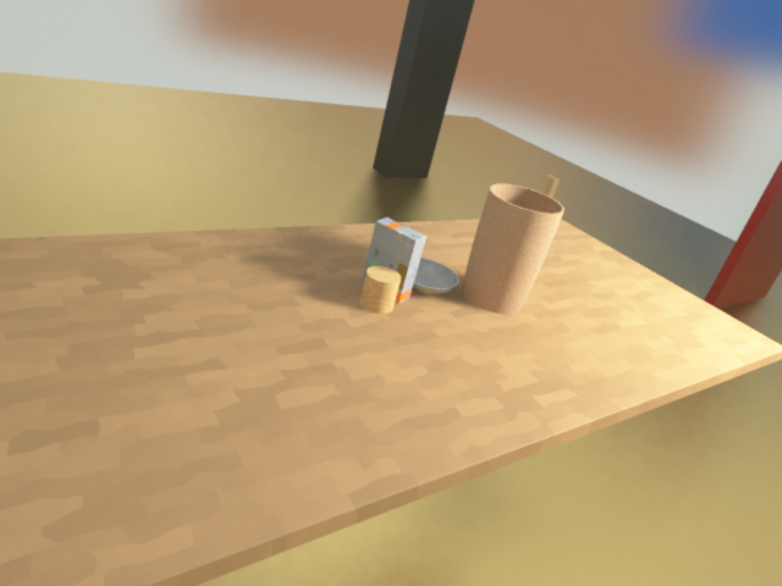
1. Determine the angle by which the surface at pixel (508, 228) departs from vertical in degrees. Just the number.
0
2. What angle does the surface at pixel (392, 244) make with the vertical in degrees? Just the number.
0
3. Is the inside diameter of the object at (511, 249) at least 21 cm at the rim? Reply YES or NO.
NO
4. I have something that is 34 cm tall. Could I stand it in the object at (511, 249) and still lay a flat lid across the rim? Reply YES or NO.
NO
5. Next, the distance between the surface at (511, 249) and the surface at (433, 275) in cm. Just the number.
18
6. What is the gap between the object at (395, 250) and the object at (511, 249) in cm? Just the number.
11
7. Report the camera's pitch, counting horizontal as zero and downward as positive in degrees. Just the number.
28
